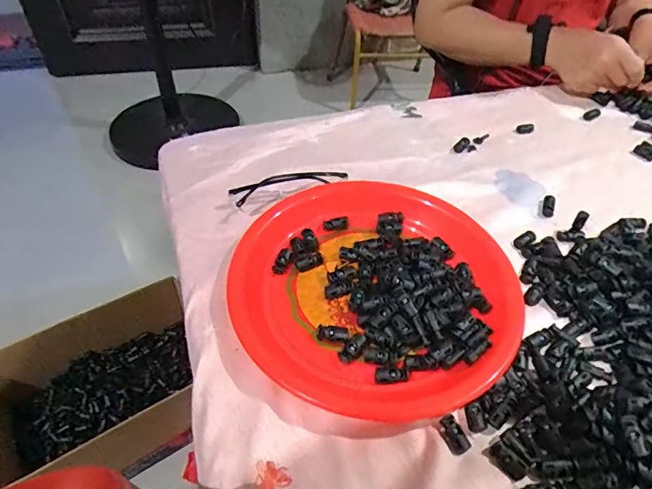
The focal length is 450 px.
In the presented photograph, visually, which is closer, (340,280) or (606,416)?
(606,416)

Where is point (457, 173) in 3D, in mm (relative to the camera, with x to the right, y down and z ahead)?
(163, -87, 560)

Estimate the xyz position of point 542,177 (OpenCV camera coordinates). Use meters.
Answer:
(0.267, -0.083, 0.559)

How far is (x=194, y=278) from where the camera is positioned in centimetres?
43.3

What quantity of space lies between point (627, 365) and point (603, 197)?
242mm

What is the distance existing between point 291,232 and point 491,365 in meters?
0.23

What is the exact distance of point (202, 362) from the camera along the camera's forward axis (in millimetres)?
376

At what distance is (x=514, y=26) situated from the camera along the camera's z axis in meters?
0.74

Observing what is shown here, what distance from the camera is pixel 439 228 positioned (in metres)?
0.47

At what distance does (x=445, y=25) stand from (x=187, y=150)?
48.6 cm

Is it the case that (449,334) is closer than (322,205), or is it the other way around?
(449,334)

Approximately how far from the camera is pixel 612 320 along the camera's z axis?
1.307 feet

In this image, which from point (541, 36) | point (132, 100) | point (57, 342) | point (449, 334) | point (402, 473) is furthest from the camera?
point (132, 100)

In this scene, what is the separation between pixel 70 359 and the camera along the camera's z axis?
80.1 centimetres

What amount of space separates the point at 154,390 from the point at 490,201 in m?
0.64

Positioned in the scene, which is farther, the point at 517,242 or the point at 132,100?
the point at 132,100

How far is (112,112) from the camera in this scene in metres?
1.37

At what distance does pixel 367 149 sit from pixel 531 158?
0.21m

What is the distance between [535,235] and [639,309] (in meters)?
0.12

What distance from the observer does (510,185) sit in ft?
1.77

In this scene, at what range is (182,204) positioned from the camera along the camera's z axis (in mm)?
510

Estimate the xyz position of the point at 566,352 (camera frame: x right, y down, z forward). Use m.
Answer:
(0.206, 0.092, 0.387)

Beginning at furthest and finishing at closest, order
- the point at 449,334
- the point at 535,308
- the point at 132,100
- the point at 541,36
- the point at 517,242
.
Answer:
the point at 132,100
the point at 541,36
the point at 517,242
the point at 535,308
the point at 449,334
